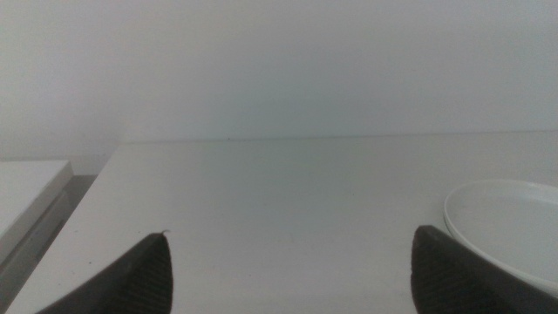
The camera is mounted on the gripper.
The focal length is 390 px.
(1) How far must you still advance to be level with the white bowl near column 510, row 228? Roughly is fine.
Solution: About 26 cm, forward only.
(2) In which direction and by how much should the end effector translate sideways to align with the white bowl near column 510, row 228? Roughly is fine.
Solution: Roughly 24 cm right.
